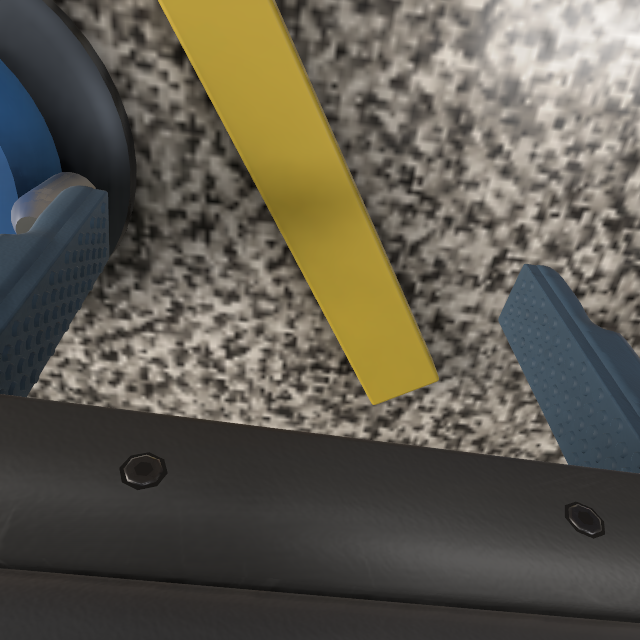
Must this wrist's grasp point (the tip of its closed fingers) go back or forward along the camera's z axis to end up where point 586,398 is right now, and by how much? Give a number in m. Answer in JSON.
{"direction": "back", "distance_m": 0.035}

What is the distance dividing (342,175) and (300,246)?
37 millimetres

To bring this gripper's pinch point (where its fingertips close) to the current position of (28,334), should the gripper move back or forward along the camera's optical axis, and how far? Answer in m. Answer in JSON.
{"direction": "back", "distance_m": 0.050}

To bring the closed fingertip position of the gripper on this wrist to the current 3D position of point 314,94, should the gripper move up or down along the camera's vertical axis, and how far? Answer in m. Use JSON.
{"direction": "up", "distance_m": 0.074}

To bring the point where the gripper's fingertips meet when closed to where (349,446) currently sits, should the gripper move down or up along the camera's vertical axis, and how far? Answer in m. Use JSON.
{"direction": "down", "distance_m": 0.032}

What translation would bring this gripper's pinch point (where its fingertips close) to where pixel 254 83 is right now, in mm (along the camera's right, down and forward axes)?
(-25, -75, 64)

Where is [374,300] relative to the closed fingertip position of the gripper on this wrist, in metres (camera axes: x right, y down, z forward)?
(0.026, 0.007, 0.111)

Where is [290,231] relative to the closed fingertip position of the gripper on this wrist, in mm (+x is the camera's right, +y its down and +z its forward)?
(-13, -23, 93)

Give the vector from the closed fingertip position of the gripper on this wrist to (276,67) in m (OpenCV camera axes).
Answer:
(-0.016, -0.080, 0.061)

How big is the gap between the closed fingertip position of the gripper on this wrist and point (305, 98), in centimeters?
9.8

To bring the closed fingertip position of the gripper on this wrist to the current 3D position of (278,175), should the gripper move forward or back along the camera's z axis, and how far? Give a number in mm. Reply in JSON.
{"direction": "forward", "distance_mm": 81}

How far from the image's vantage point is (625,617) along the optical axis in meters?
0.057

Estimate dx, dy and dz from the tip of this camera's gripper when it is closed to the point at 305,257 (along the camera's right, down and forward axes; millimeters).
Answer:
(-6, -12, 100)

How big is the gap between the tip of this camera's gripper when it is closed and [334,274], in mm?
104

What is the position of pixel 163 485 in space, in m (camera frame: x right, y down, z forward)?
(-0.016, 0.017, 0.057)

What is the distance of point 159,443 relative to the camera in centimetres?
6.2

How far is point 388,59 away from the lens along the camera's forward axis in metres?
0.233

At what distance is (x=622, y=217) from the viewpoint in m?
0.268

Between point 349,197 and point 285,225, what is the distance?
0.030 m

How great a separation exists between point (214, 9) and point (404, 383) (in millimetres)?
187
